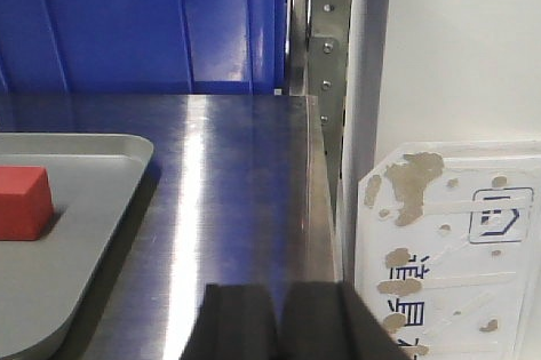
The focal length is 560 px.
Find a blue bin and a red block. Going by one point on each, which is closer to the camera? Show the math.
Blue bin: pixel (80, 4), depth ≈ 55.2 cm
Red block: pixel (9, 199), depth ≈ 34.4 cm
Comparison: 34.4 < 55.2
Closer to the camera: red block
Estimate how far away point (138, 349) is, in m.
0.286
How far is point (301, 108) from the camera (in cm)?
55.8
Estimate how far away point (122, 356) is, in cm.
28.3
